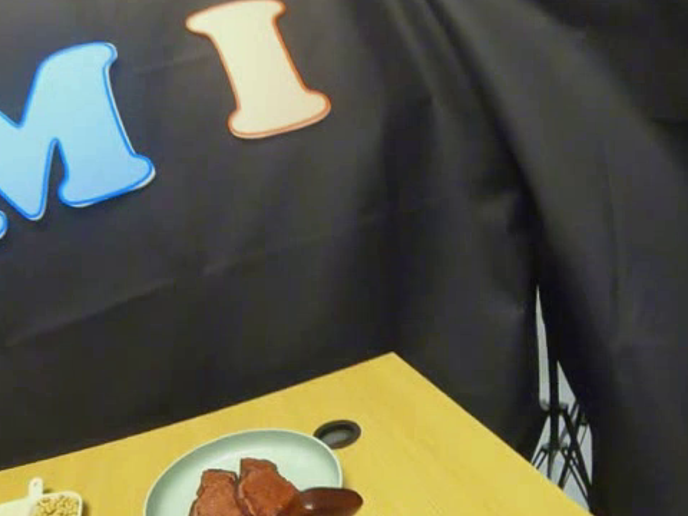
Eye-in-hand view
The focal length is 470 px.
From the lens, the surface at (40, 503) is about 0.372 m away.
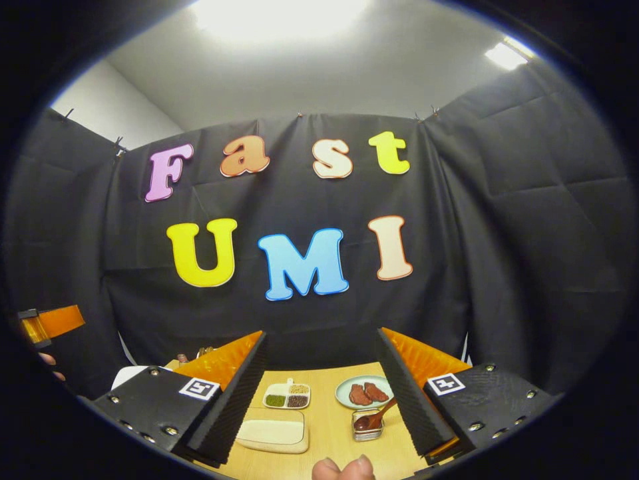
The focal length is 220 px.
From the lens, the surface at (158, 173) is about 0.733 m away.
